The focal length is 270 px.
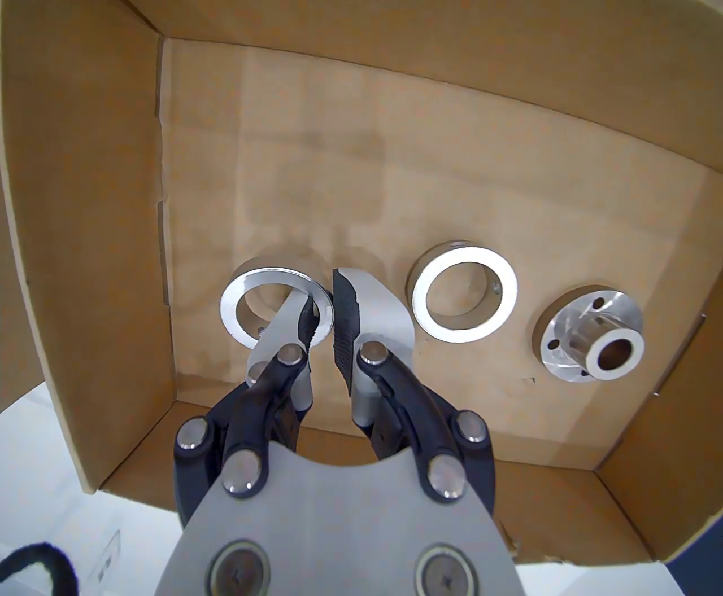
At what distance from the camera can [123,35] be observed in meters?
0.092

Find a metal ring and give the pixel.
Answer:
(231,311)

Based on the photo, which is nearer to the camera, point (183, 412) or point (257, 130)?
point (257, 130)

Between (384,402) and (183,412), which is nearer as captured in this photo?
(384,402)

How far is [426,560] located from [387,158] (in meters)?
0.131

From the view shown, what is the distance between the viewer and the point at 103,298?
0.111 meters

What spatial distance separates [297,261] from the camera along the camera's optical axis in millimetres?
126

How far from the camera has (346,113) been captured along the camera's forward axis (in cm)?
11.5

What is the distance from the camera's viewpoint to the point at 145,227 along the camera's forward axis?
0.125 m

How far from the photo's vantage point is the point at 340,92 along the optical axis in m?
0.113

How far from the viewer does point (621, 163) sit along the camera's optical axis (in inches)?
4.50

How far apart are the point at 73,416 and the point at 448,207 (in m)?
0.184

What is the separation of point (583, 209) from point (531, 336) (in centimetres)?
7.0

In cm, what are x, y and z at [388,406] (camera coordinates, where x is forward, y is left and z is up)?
(7.8, -1.1, -3.3)

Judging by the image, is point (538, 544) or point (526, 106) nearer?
point (526, 106)

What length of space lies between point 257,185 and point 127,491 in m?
0.159

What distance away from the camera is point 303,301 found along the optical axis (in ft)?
0.392

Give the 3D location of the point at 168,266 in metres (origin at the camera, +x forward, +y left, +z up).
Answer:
(0.144, 0.098, 0.014)
